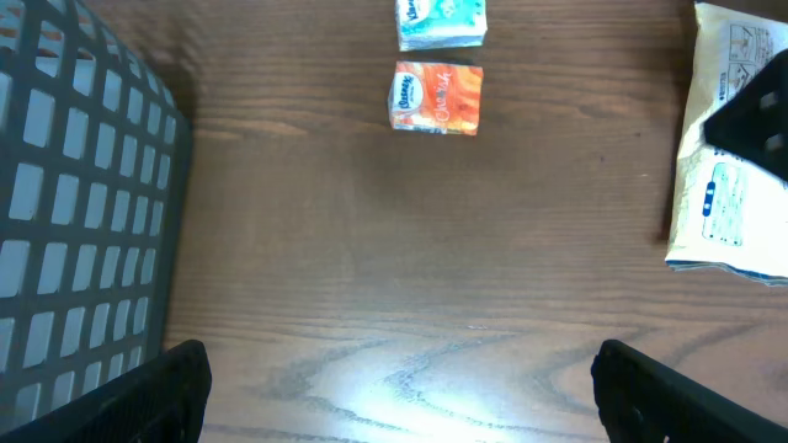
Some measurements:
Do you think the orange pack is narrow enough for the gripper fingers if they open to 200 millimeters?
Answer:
Yep.
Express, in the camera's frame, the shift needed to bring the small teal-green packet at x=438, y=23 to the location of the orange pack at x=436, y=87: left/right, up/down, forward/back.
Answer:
Left: 3 millimeters, down: 56 millimeters, back: 5 millimeters.
